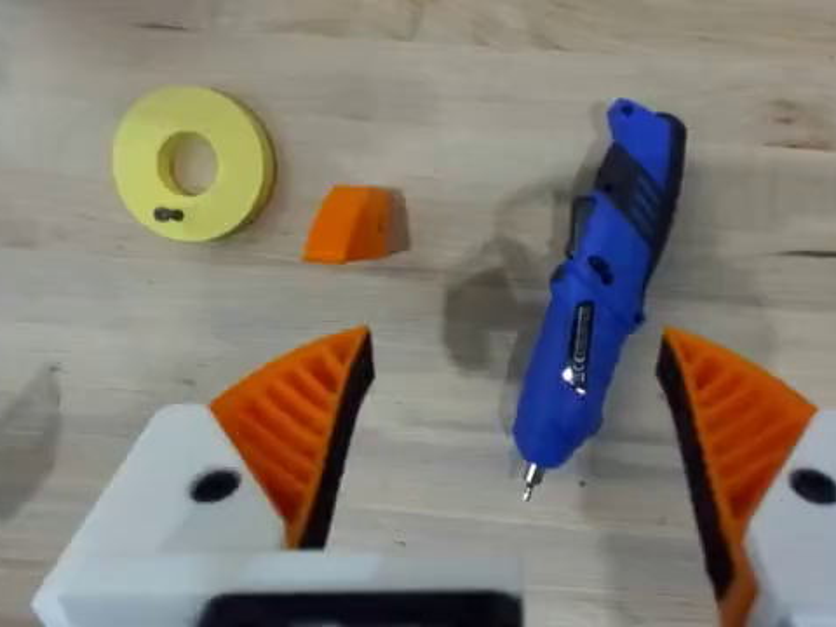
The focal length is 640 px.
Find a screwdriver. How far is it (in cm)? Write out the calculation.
Pixel: (605, 284)
Edges: (544, 473), (653, 111)
Span in the image = √((653 - 544)² + (473 - 111)²) = 378 px
Actual span ≈ 20.5 cm
Depth = focal length × actual span / span in the image = 640 × 20.5 / 378 = 34.7 cm
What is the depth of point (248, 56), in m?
0.374
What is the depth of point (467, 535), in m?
0.402
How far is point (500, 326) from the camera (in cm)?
38.5
